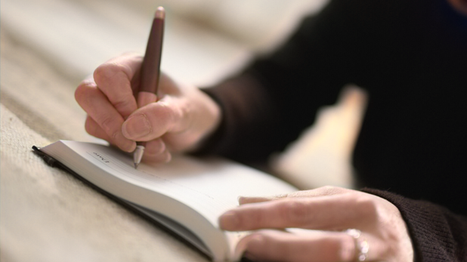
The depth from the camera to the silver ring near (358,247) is 256 mm.
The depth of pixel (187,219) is 272 mm.
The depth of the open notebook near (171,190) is 298 mm.
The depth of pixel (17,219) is 244 mm.
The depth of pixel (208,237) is 260 mm.
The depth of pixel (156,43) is 373 mm.
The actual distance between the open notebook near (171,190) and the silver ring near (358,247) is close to 119 mm.
